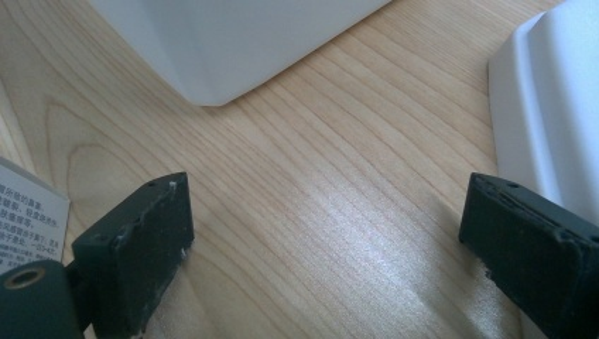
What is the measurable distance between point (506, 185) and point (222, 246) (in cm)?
8.2

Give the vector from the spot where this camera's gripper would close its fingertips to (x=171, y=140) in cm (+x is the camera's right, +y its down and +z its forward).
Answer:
(-5.8, -2.0, 0.5)

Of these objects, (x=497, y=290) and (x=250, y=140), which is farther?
(x=250, y=140)

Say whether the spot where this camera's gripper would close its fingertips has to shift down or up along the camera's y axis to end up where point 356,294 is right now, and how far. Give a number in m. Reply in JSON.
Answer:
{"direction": "down", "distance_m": 0.029}

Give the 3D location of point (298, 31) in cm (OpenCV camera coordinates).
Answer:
(0.0, -5.1, 11.3)

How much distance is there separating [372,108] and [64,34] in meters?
0.149

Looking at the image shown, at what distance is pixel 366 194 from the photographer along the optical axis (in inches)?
4.18

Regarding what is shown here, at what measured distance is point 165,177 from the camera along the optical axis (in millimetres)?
84

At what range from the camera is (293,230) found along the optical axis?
10.1 centimetres

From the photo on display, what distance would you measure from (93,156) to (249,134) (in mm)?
59

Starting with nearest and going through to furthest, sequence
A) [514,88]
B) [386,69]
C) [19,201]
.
[19,201]
[514,88]
[386,69]

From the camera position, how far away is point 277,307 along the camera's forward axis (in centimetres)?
9.0

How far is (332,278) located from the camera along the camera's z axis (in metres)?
0.094

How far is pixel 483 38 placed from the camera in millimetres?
141

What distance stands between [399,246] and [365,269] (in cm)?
1.3

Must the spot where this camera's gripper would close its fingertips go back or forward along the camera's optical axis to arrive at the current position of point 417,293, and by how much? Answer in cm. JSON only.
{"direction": "back", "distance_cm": 2.1}

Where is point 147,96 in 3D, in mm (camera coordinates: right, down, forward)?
(-63, -31, 127)

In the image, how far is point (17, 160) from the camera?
0.114m

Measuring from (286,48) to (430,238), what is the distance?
84 millimetres

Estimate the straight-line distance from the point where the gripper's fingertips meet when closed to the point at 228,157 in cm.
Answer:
3.7

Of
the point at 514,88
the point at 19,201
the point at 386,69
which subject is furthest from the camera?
the point at 386,69

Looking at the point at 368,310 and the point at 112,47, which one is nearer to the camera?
the point at 368,310

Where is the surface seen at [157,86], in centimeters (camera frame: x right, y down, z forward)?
(-6.0, -3.5, 13.0)

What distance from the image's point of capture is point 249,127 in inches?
4.71

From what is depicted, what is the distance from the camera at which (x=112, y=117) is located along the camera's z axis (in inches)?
4.82

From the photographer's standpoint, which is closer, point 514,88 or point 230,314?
point 230,314
